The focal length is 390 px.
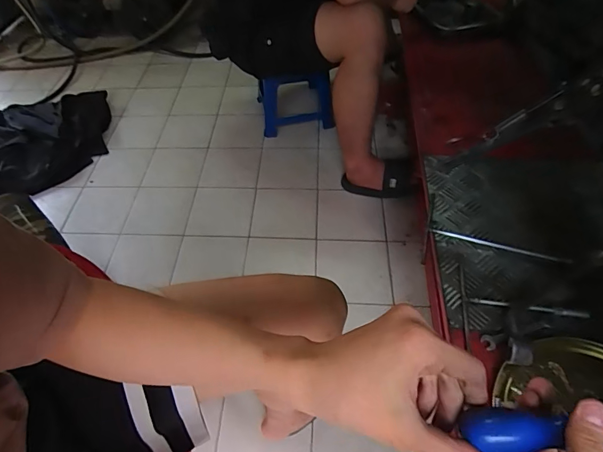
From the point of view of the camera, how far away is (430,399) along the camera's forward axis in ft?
0.916

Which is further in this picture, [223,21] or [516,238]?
[223,21]

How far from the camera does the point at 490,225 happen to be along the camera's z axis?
766 millimetres

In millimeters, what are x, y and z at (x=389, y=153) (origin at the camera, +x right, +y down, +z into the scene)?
(303, -254, 1384)

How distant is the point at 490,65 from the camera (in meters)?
1.107

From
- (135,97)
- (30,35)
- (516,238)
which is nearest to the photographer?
(516,238)

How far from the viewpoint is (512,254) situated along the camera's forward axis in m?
0.719

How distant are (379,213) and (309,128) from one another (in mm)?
461

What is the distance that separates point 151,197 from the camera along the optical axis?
127.5 cm

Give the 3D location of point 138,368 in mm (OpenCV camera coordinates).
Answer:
(-138, 120, 324)

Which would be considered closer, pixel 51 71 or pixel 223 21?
pixel 223 21

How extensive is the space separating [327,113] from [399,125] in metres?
0.272

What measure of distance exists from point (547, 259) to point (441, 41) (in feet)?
2.475

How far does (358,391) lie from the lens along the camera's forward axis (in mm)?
251

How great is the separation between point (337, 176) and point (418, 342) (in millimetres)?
1094

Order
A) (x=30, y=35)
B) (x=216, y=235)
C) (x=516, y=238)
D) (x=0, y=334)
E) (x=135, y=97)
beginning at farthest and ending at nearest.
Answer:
(x=30, y=35) → (x=135, y=97) → (x=216, y=235) → (x=516, y=238) → (x=0, y=334)

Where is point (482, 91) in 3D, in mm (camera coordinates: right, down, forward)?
(496, -371, 1107)

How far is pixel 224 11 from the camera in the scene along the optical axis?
49.23 inches

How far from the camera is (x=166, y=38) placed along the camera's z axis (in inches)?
73.73

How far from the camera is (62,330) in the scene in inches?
12.61

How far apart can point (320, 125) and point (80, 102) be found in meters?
0.990

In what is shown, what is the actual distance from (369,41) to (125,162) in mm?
936

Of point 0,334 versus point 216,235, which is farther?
point 216,235
